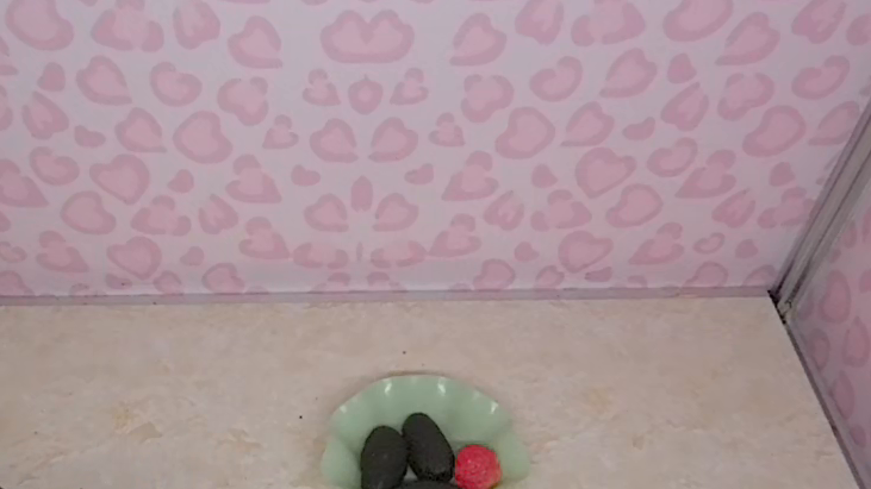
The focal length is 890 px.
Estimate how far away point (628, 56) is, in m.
1.00
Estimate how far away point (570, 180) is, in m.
1.13
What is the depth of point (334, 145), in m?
1.09
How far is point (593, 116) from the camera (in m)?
1.06
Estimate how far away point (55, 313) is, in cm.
122.6
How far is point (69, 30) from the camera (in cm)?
97.5
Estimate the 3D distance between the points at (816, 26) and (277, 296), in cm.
71.4
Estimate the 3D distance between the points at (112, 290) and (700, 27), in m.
0.81
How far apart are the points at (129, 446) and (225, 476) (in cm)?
12.9
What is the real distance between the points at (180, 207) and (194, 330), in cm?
16.6
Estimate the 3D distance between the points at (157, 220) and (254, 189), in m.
0.14
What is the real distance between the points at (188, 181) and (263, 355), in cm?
24.3
